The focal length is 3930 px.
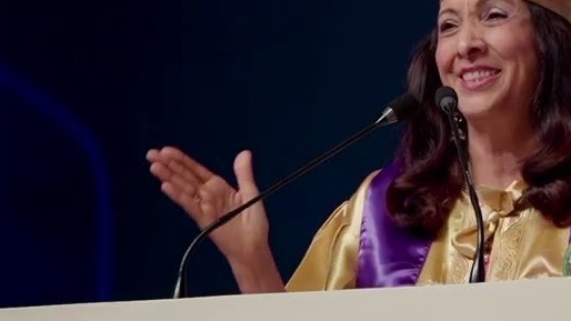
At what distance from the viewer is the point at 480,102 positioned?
6071mm

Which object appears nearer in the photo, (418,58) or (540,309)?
(540,309)

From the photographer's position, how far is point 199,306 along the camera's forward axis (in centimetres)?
365

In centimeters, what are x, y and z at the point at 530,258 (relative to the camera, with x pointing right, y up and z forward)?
(36, -14, 580)

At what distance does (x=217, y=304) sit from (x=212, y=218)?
183 centimetres

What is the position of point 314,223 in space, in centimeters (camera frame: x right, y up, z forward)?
(6, -13, 792)

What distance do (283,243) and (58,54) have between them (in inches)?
27.8

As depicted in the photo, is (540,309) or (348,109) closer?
(540,309)

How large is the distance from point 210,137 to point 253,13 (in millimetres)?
273

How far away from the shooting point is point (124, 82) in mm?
8361

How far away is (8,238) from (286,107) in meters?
0.63

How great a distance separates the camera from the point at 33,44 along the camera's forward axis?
8.29 meters

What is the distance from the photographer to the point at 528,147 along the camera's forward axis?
20.2 feet

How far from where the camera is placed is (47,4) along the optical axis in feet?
27.4

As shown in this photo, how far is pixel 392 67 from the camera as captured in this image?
7859 mm

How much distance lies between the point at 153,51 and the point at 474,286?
4888 mm

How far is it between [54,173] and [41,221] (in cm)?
12

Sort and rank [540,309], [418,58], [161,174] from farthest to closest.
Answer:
[418,58] > [161,174] > [540,309]

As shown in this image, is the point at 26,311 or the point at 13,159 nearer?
the point at 26,311

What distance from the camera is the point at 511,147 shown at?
6.15m

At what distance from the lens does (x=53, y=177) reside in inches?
324

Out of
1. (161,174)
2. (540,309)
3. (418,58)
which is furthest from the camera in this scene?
(418,58)

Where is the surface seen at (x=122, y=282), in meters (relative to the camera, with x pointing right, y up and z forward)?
(-0.34, -0.26, 8.28)
